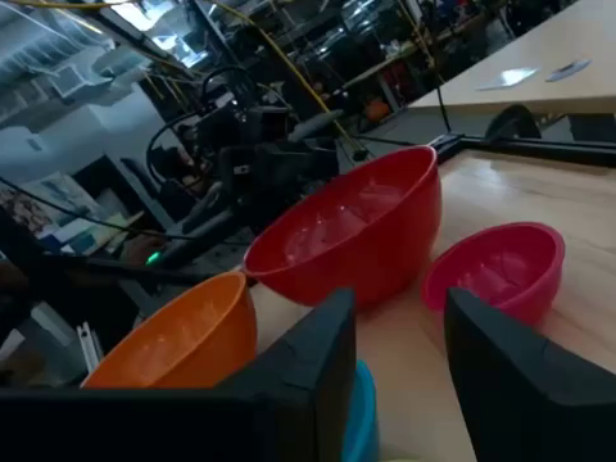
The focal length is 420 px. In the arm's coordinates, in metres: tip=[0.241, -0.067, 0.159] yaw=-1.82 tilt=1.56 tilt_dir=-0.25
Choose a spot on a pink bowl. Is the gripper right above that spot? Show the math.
Pink bowl: pixel (496, 270)
Where the gripper would land: below the picture
Offset right in the picture: about 0.044 m
Offset up in the picture: about 0.225 m
Picture right, in the arm's axes = (cos(yaw), sin(yaw)) = (cos(-1.82), sin(-1.82)) = (-0.247, -0.969)
Picture up, in the arm's axes = (-sin(yaw), cos(yaw)) = (0.969, -0.247)
Move = offset right * picture right + offset up * picture up = 0.044 * (-0.247, -0.969) + 0.225 * (0.969, -0.247) = (0.207, -0.098) m
New position = tip + move = (0.241, -0.067) + (0.207, -0.098) = (0.448, -0.165) m
Length of the move = sqrt(0.207^2 + (-0.098)^2) = 0.229 m
Lined up (within 0.02 m)? 0.229 >= 0.02, so no
